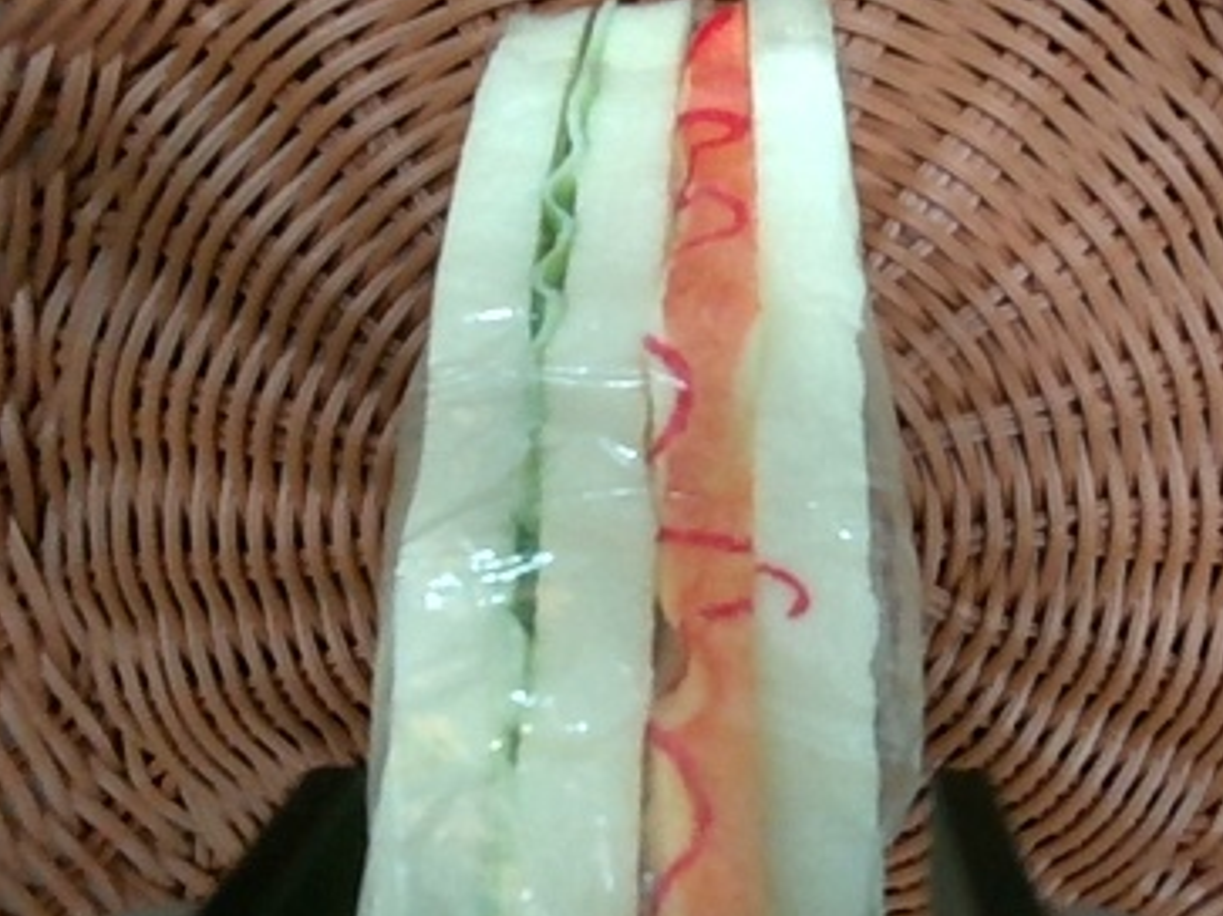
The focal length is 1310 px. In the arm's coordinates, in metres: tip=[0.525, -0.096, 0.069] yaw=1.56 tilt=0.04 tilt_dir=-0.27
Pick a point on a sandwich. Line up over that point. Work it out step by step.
Sandwich: at (662, 591)
Where the gripper would land: (656, 819)
Gap right in the picture ~ 0.003 m
Gap up in the picture ~ 0.040 m
Picture right, in the arm's axes = (cos(yaw), sin(yaw)) = (cos(1.56), sin(1.56)) = (0.011, 1.000)
Picture up, in the arm's axes = (-sin(yaw), cos(yaw)) = (-1.000, 0.011)
Move = gap right * picture right + gap up * picture up = 0.003 * (0.011, 1.000) + 0.040 * (-1.000, 0.011) = (-0.040, 0.003) m
Goal = tip + move = (0.525, -0.096) + (-0.040, 0.003) = (0.485, -0.093) m
Length of the move = sqrt((-0.040)**2 + 0.003**2) = 0.040 m
Already lined up (within 0.02 m)? 0.040 >= 0.02, so no
